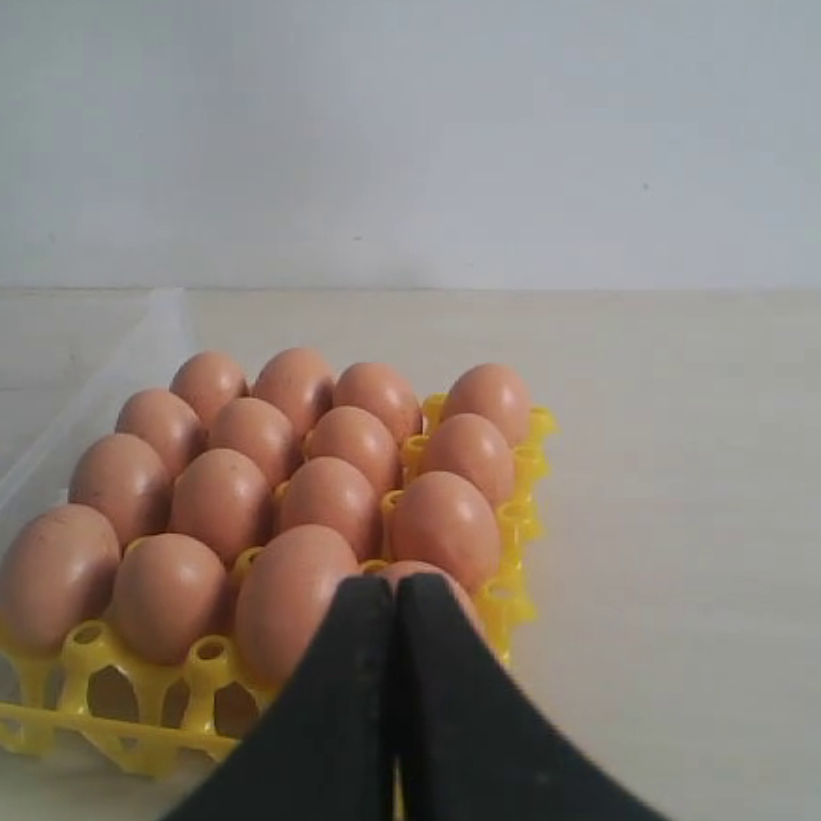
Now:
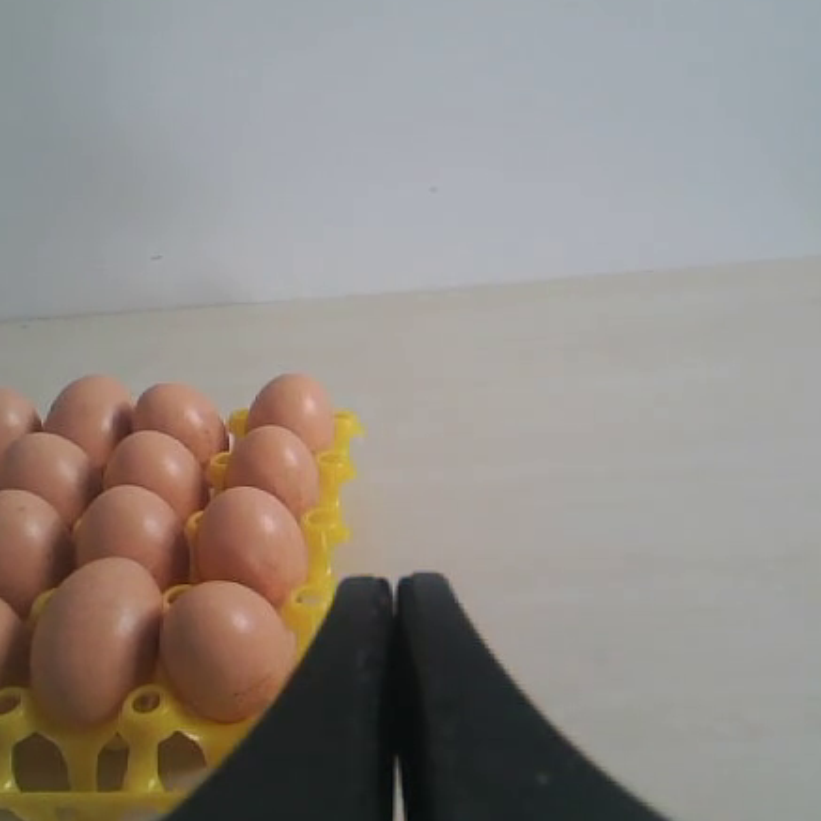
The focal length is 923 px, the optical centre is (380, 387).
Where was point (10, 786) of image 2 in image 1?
[208, 728]
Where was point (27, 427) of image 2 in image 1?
[236, 391]
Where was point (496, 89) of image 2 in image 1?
[729, 83]
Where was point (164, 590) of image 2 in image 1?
[361, 563]
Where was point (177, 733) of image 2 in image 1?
hidden
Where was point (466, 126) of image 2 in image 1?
[691, 121]
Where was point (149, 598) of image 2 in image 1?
[347, 568]
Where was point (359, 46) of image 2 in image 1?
[586, 34]
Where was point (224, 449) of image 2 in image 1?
[419, 432]
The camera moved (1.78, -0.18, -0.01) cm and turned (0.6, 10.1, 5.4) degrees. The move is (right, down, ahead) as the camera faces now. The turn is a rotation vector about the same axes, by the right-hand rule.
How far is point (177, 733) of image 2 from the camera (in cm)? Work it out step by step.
Same point in image 1: hidden, so can't triangulate
Depth by eye ≈ 31.1 cm
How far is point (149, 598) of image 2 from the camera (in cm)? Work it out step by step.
Same point in image 1: (347, 568)
Lens distortion: small
With the camera's turn undone = (347, 568) rotated by (-0.6, -10.1, -5.4) degrees = (200, 592)
Disparity in x = 200 - 149 = 51 px
Pixels from centre = 200 - 380 = -180 px
Depth = (focal length · move right - pixels from centre · move ahead) / disparity = (923 · 1.78 - (-180) · (-0.01)) / 51 = (1642.94 - 1.8) / 51 = 1641.14 / 51 = 32.2 cm
